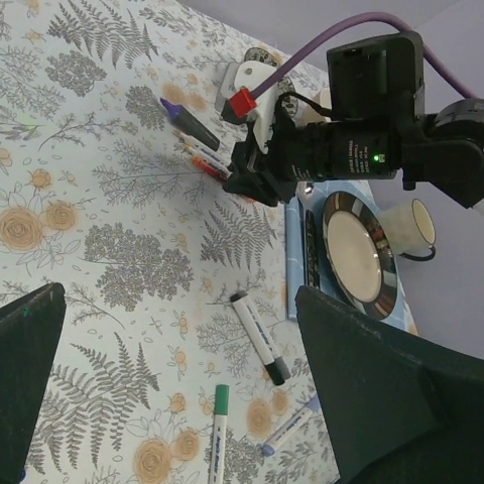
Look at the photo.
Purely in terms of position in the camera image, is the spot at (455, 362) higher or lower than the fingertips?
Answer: lower
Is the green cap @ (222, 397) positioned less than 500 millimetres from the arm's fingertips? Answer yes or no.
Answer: yes
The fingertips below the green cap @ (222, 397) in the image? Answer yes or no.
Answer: no
